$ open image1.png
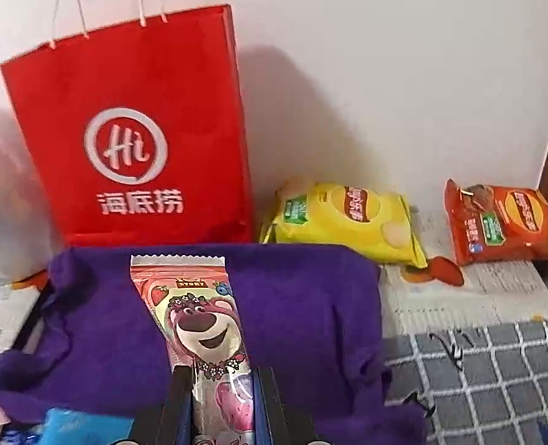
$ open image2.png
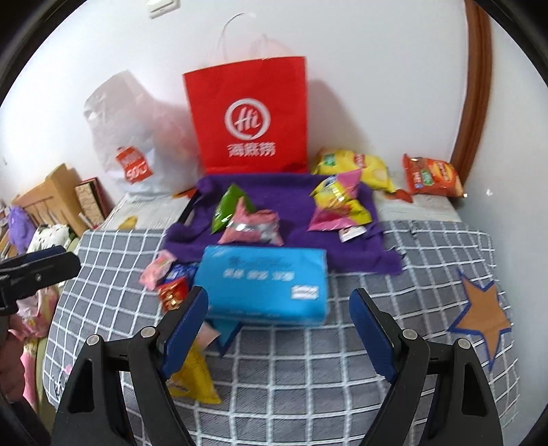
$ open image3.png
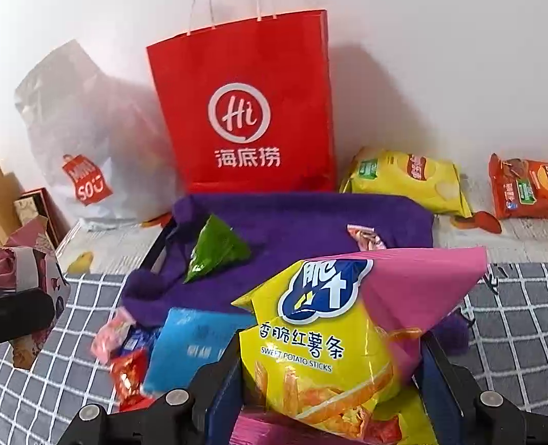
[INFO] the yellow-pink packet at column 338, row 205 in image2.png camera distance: 29.2 centimeters
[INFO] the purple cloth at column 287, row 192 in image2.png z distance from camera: 42.2 centimeters
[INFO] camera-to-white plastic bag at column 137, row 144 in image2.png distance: 32.9 centimeters
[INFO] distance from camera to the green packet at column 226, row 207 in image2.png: 33.8 centimeters
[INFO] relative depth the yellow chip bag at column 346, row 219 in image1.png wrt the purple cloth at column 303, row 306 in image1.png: 6.1 centimeters
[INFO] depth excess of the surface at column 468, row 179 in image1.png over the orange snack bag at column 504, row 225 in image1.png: 7.4 centimeters
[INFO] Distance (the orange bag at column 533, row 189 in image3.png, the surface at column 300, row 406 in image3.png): 49.1 centimeters
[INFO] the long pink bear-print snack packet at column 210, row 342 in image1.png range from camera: 11.0 centimeters
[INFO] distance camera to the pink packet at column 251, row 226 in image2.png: 30.5 centimeters
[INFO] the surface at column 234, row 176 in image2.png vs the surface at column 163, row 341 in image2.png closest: the surface at column 163, row 341 in image2.png
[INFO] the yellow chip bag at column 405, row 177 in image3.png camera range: 41.1 centimeters
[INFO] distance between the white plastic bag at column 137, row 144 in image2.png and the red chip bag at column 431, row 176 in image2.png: 67.0 centimeters
